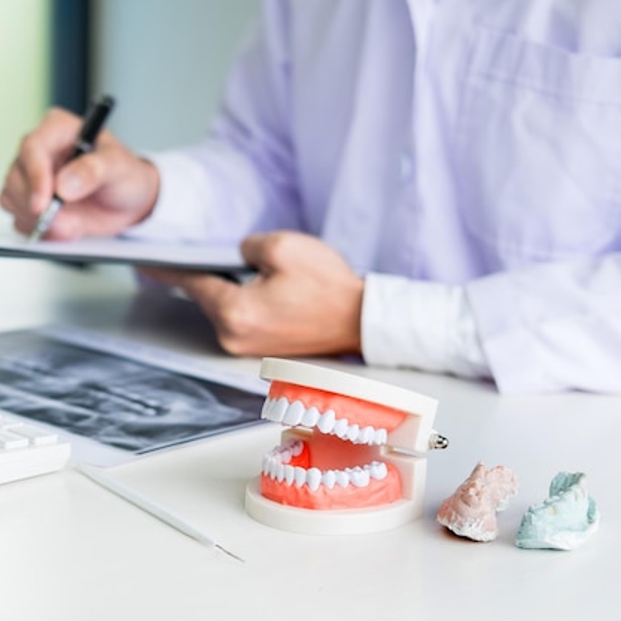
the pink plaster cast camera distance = 3.0 feet.
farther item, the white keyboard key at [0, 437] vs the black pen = The black pen.
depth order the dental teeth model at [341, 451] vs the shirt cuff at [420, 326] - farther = The shirt cuff.
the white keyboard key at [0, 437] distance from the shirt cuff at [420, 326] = 1.1 feet.
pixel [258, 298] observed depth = 4.1 feet.
